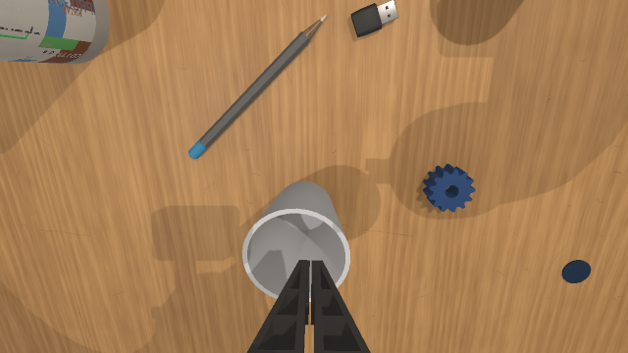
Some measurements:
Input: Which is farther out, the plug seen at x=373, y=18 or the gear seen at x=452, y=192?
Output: The gear
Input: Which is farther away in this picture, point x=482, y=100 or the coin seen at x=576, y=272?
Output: The coin seen at x=576, y=272
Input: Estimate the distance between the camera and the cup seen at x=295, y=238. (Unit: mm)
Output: 255 mm
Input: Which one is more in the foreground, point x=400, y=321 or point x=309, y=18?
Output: Point x=309, y=18
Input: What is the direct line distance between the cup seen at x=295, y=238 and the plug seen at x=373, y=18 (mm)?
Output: 175 mm
